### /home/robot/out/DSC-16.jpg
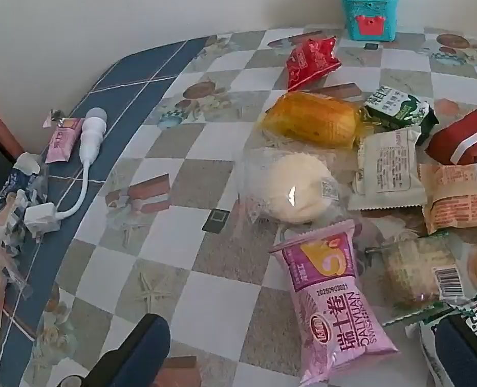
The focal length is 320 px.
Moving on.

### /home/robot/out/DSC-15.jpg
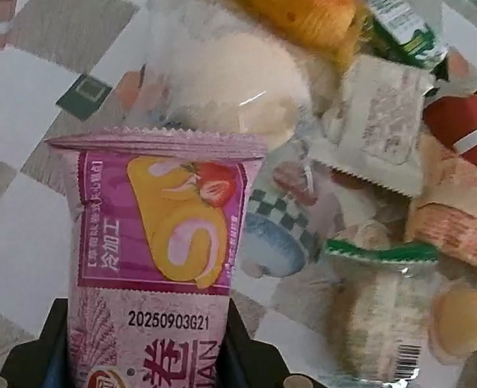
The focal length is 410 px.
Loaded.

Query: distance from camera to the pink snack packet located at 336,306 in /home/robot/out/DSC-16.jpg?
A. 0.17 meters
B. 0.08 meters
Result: A
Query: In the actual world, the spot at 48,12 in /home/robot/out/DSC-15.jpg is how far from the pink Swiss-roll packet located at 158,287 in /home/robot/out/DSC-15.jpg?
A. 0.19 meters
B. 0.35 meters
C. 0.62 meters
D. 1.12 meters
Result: A
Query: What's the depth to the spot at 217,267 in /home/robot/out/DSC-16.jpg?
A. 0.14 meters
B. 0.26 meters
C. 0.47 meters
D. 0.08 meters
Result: B
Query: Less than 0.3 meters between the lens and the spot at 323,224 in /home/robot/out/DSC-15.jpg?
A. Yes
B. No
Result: A
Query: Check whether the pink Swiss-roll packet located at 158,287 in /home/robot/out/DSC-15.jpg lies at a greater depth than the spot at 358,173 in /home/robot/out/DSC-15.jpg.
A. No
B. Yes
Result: A
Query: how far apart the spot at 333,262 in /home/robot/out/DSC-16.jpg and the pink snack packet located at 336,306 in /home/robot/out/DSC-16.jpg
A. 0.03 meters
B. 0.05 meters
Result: A
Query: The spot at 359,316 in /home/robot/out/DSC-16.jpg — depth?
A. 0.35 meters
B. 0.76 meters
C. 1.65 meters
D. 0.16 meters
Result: D
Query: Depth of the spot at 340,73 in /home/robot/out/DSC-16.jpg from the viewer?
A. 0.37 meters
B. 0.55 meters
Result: A
